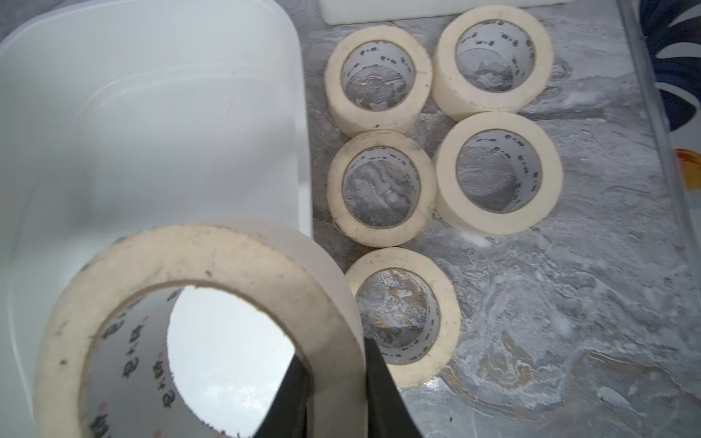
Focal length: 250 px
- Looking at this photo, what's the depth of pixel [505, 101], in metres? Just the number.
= 0.255
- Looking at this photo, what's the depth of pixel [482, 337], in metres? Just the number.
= 0.255
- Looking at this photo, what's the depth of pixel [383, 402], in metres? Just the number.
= 0.064
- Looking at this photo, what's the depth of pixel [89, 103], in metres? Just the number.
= 0.329
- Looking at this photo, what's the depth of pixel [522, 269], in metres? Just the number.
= 0.262
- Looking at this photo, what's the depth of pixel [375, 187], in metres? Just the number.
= 0.289
